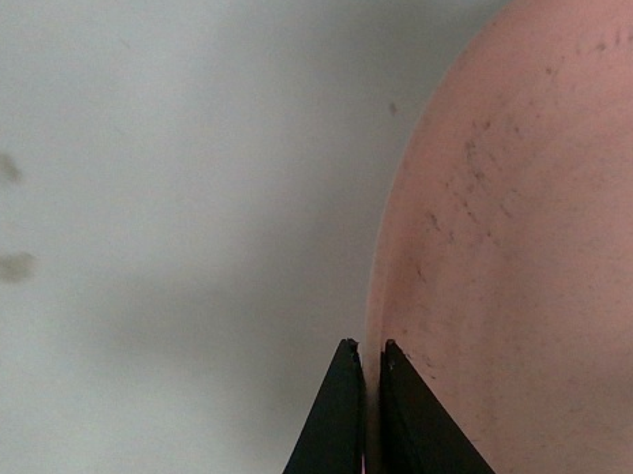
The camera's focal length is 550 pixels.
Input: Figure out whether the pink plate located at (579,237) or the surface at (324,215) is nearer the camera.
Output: the pink plate located at (579,237)
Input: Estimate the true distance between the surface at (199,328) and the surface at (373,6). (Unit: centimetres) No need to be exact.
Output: 12 centimetres
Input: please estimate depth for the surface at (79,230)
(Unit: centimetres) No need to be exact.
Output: 16 centimetres
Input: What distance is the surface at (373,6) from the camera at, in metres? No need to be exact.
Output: 0.18 metres
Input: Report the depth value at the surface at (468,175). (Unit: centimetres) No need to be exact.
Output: 14 centimetres
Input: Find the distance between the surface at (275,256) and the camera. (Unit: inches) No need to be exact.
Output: 6 inches
